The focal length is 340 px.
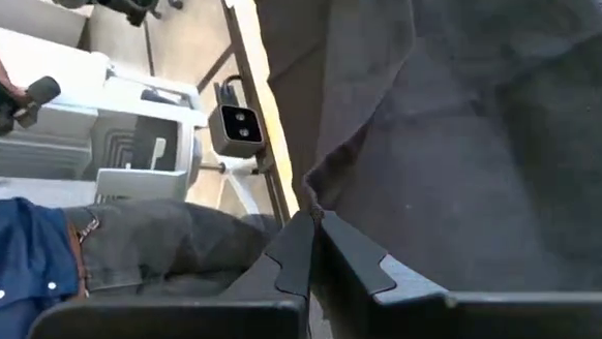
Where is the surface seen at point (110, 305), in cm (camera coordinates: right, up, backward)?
(-1.9, -1.4, -3.3)

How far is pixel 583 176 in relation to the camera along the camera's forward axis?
0.170 metres

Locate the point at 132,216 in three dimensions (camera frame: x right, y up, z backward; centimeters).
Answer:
(-39.3, -11.0, -77.0)

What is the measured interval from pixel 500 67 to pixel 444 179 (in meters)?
0.074

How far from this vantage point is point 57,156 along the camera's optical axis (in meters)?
3.223

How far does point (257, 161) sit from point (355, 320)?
0.980 ft

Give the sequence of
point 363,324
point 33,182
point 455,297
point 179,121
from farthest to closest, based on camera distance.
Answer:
point 33,182 → point 179,121 → point 363,324 → point 455,297

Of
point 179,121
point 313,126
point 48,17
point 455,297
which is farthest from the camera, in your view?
point 48,17

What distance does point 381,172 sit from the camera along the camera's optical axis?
251 mm

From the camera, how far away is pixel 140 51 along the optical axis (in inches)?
118.95

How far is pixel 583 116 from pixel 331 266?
0.170 m

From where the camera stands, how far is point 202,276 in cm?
85.1

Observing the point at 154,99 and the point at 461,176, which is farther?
the point at 154,99

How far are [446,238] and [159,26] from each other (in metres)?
3.109

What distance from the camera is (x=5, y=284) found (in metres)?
0.537

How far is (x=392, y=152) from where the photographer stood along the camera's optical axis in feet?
0.806

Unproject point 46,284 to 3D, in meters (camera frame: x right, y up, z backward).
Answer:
(-0.455, -0.206, -0.577)

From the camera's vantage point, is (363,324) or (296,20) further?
(296,20)

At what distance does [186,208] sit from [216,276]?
197 mm

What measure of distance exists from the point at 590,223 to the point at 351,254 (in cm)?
16.0

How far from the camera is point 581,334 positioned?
0.117 ft

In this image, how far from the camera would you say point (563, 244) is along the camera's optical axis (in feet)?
0.568

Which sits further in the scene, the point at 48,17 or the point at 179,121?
the point at 48,17
